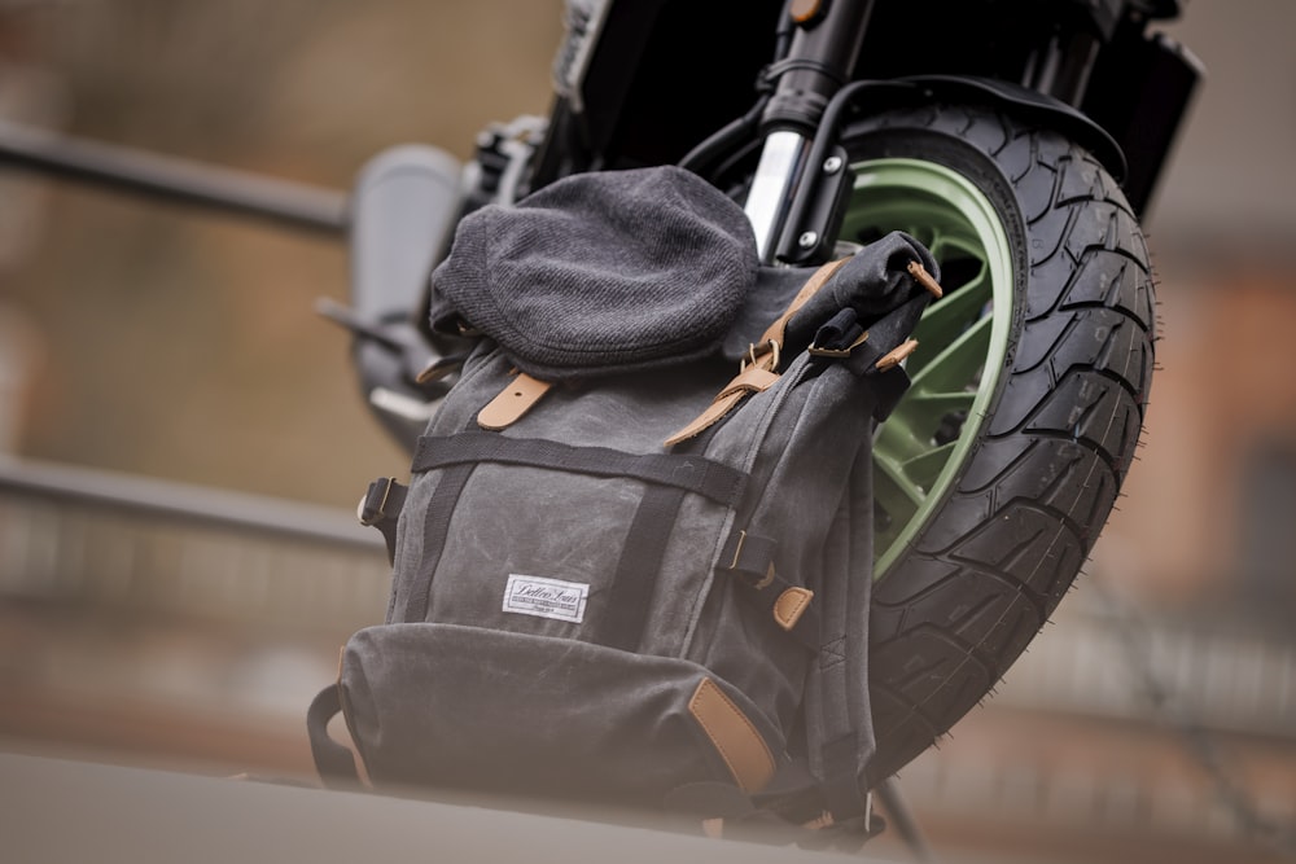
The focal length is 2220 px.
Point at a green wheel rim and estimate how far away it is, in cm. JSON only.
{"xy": [941, 338], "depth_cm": 214.6}
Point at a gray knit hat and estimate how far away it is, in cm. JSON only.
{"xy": [603, 272], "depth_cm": 190.9}
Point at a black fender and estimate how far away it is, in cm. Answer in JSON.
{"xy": [1008, 101], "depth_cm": 202.2}
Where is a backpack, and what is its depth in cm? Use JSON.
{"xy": [639, 521], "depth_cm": 175.0}
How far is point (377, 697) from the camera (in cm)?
178.6
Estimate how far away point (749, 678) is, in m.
1.74
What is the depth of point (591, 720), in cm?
170.2
